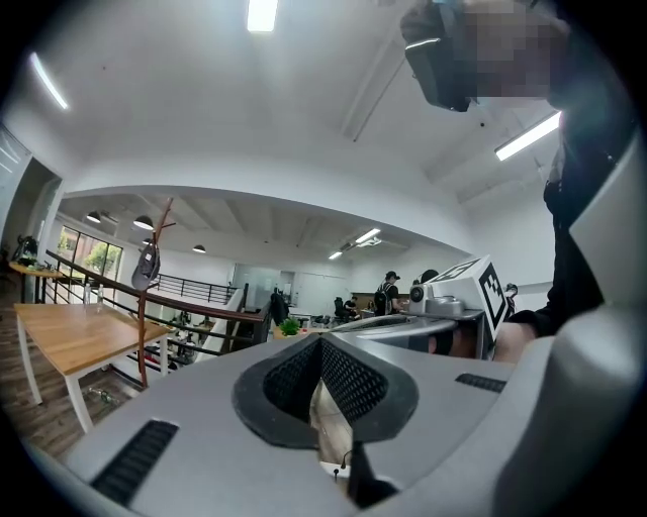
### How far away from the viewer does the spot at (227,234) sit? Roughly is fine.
The depth is 5.9 meters.

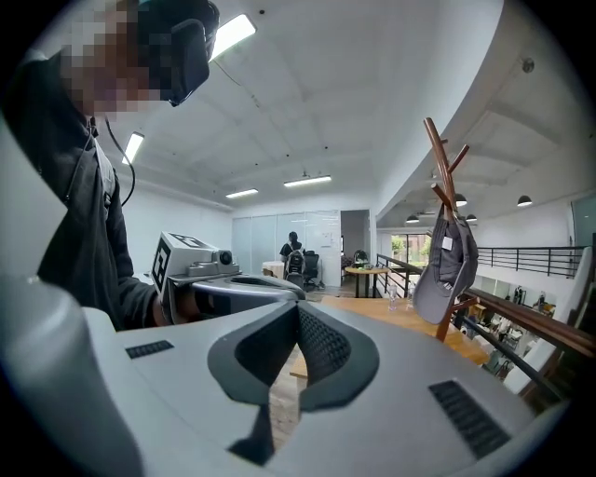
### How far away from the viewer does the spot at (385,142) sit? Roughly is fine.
The depth is 2.1 meters.

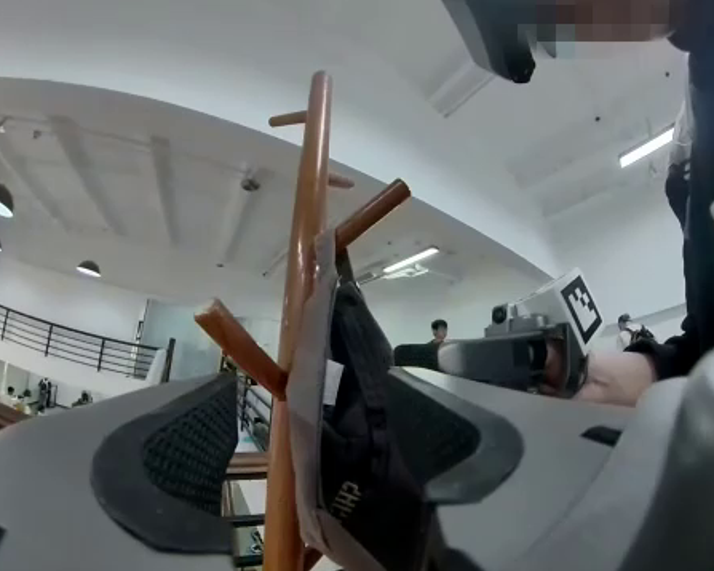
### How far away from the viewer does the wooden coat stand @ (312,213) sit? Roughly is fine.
The depth is 0.2 meters.

